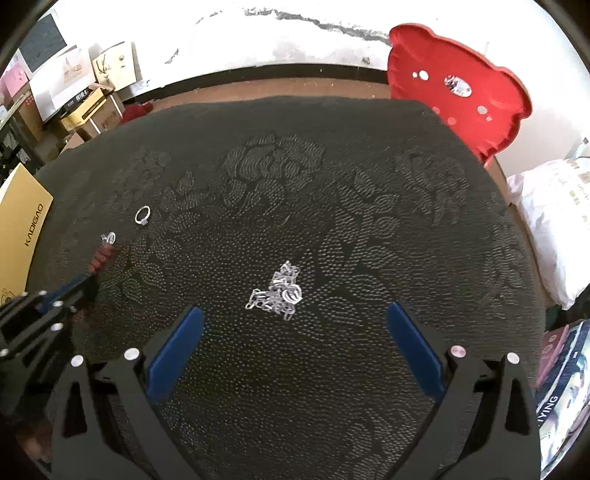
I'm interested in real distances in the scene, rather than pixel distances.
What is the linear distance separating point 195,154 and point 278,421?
25.0 cm

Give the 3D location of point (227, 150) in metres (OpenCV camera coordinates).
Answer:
(-0.071, -0.094, 0.212)

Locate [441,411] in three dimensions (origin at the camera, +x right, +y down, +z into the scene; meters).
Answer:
(0.041, 0.048, 0.040)

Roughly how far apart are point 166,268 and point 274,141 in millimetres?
157

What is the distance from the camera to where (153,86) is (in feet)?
3.570

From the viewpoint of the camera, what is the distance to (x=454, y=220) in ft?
0.553

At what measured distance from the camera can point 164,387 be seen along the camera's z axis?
0.061m

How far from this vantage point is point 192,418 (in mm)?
108

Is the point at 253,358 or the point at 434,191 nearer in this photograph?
the point at 253,358

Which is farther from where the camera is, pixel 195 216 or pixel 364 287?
pixel 195 216

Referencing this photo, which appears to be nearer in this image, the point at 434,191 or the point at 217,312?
the point at 217,312

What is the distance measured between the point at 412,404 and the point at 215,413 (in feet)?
0.433

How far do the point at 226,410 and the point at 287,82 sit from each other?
147.7 cm

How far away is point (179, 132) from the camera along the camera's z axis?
23.7 centimetres

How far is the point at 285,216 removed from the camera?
0.174 meters

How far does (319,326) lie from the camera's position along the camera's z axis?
137mm

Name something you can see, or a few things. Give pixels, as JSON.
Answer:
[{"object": "ring", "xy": [142, 215]}]

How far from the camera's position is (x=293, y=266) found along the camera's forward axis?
154mm
